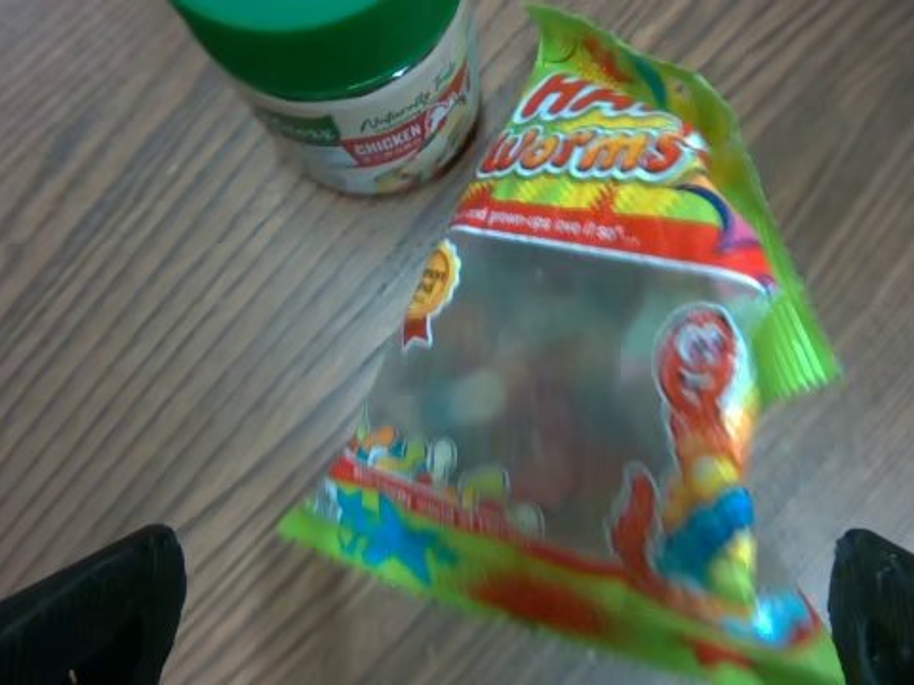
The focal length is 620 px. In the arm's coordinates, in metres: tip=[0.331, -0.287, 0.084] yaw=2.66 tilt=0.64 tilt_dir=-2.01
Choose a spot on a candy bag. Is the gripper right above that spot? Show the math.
Candy bag: pixel (534, 491)
Going straight down, the gripper lands at: (502, 529)
Offset right in the picture ≈ 0.008 m
Offset up in the picture ≈ 0.009 m
Picture right, in the arm's axes = (cos(yaw), sin(yaw)) = (cos(2.66), sin(2.66)) = (-0.886, 0.463)
Picture up, in the arm's axes = (-sin(yaw), cos(yaw)) = (-0.463, -0.886)
Move = offset right × picture right + offset up × picture up = 0.008 × (-0.886, 0.463) + 0.009 × (-0.463, -0.886) = (-0.011, -0.004) m
Goal = tip + move = (0.331, -0.287) + (-0.011, -0.004) = (0.320, -0.291) m
Length of the move = √((-0.011)² + (-0.004)²) = 0.012 m
Lined up (within 0.02 m)? 0.012 < 0.02, so yes
